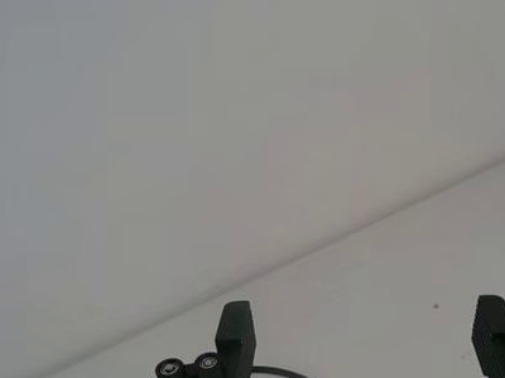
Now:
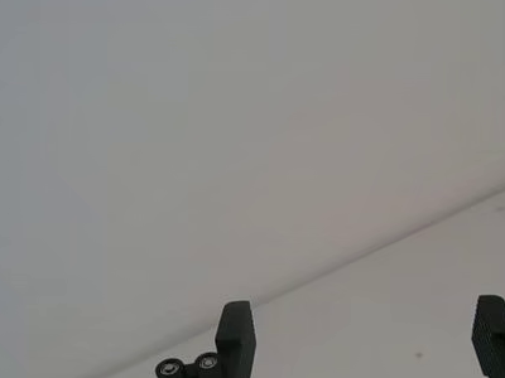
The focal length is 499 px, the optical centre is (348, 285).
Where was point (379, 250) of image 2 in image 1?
[394, 211]
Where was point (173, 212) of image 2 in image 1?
[180, 175]
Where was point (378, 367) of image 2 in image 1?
[392, 324]
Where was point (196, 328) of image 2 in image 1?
[210, 294]
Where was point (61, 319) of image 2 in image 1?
[75, 286]
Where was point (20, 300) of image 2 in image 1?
[34, 267]
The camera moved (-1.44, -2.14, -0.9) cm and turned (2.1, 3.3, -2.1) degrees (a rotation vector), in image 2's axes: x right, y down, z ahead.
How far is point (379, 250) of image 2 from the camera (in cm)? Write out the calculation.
Same point in image 1: (394, 211)
Lens distortion: small
Without the rotation = (394, 211) rotated by (-2.1, -3.3, 2.1) degrees = (367, 231)
Parallax in y = 231 - 250 = -19 px
Pixels from centre = 231 - 285 = -54 px
Depth = (focal length * move down - pixels from centre * move ahead) / parallax = (499 * (-2.14) - (-54) * (-0.9)) / (-19) = (-1067.86 - 48.6) / (-19) = -1116.46 / (-19) = 58.8 cm
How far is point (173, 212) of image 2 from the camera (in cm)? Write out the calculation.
Same point in image 1: (180, 175)
Lens distortion: small
Without the rotation = (180, 175) rotated by (-2.1, -3.3, 2.1) degrees = (153, 185)
Parallax in y = 185 - 212 = -27 px
Pixels from centre = 185 - 285 = -100 px
Depth = (focal length * move down - pixels from centre * move ahead) / parallax = (499 * (-2.14) - (-100) * (-0.9)) / (-27) = (-1067.86 - 90) / (-27) = -1157.86 / (-27) = 42.9 cm
